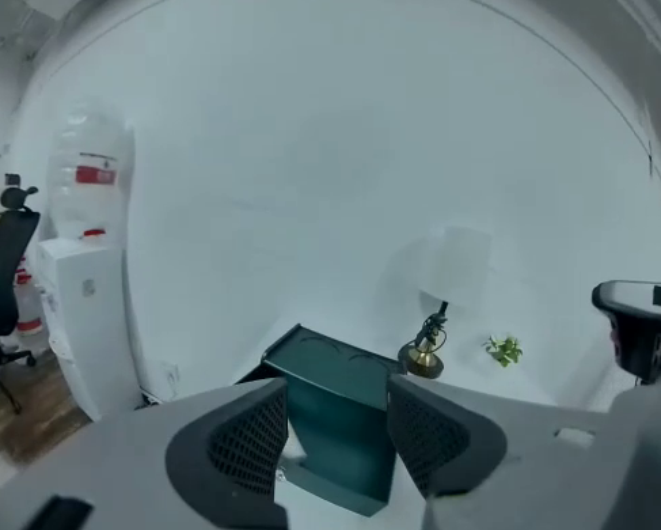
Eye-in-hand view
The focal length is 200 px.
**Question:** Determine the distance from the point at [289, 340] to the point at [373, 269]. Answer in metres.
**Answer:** 0.318 m

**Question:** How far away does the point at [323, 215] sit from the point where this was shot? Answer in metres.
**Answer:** 0.579 m

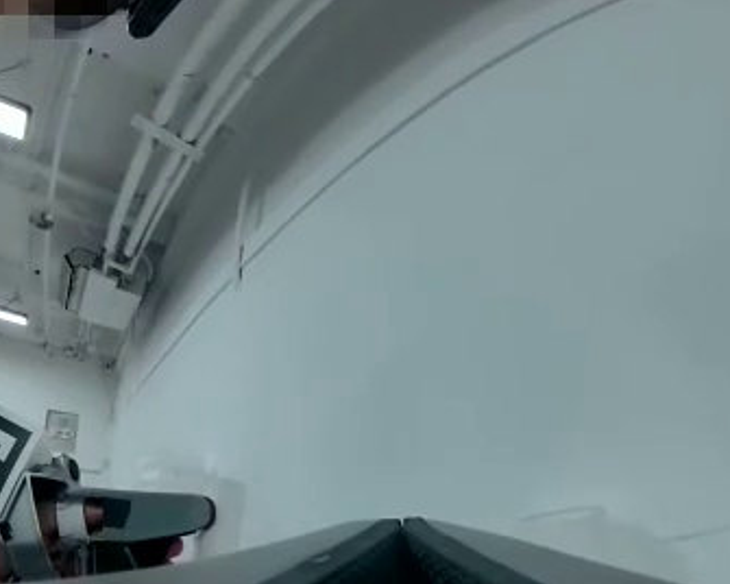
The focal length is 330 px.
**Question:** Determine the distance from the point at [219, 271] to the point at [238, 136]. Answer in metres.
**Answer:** 1.403 m

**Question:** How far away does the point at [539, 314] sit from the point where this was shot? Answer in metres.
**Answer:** 0.504 m

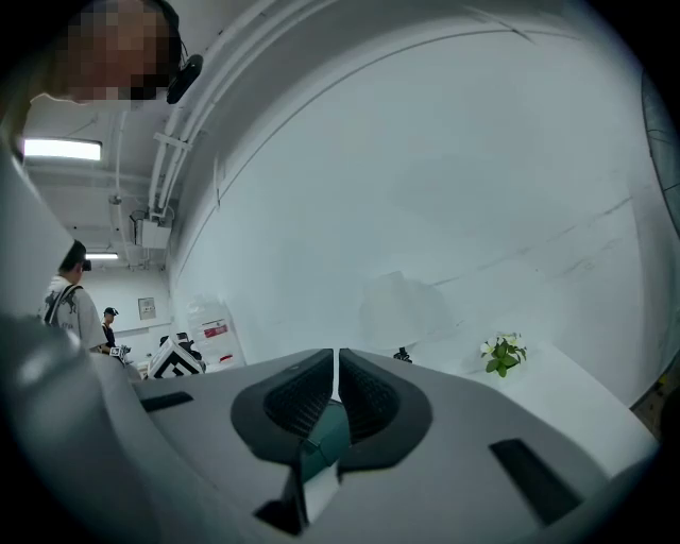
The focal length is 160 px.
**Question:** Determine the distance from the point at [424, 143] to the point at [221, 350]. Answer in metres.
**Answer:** 1.638 m

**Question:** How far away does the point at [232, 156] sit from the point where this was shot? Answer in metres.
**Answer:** 1.196 m

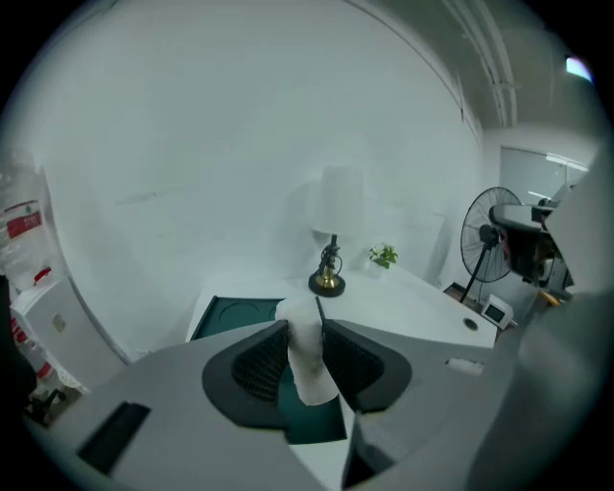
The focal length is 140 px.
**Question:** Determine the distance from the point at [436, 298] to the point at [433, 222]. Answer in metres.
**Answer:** 0.634 m

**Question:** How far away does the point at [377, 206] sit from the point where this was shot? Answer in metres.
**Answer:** 0.608 m

